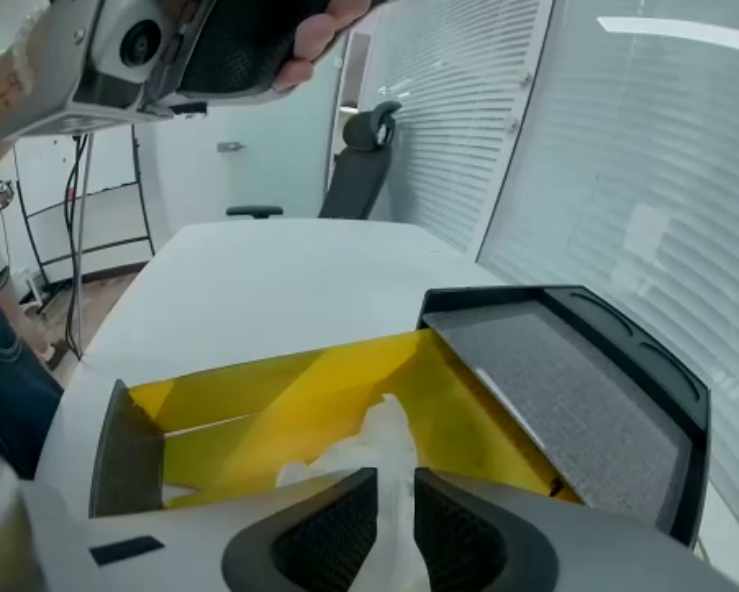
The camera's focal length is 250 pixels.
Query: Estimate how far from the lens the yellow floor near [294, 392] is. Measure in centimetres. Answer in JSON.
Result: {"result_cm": 15.4}
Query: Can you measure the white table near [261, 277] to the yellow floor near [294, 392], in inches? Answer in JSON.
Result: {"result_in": 8.6}
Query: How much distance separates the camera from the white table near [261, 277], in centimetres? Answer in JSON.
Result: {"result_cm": 33.1}
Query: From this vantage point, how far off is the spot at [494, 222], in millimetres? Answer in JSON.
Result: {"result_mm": 460}
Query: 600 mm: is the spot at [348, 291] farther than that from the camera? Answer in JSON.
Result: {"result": false}
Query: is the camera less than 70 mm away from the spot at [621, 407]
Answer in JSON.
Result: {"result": false}
